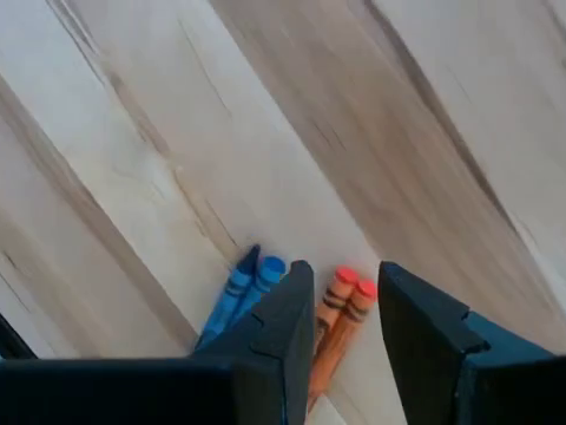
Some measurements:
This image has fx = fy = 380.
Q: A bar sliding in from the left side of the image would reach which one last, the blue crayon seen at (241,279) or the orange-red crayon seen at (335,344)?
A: the orange-red crayon
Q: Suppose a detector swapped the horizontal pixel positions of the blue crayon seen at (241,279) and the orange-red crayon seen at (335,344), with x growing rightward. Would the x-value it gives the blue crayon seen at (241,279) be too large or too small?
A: too large
